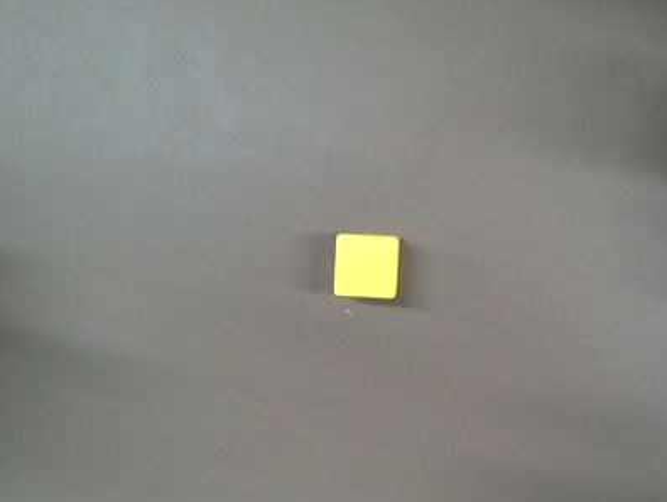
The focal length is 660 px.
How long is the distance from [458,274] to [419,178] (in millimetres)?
89

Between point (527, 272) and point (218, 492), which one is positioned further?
point (218, 492)

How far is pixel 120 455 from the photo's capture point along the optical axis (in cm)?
60.5

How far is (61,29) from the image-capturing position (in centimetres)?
59.2

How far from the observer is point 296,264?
576 mm

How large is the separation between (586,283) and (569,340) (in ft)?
0.171

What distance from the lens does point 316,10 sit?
0.564 metres

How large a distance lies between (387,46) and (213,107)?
0.156 metres

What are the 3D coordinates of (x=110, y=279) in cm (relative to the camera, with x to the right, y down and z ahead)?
(-19.4, 2.6, 59.8)

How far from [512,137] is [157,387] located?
38.1cm

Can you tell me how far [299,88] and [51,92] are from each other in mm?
213

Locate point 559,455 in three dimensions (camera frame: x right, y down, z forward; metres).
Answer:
(0.202, 0.182, 0.554)

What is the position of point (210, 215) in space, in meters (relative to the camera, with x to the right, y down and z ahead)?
(-0.105, -0.030, 0.584)

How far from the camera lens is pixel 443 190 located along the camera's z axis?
21.94 inches

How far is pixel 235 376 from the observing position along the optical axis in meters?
0.588

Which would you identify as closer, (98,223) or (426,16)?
(426,16)

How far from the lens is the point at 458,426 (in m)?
0.565

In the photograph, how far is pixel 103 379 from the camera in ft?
1.979

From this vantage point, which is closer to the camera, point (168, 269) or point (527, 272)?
point (527, 272)

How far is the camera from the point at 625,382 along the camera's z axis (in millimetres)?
544

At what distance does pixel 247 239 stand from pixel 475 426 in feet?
0.851
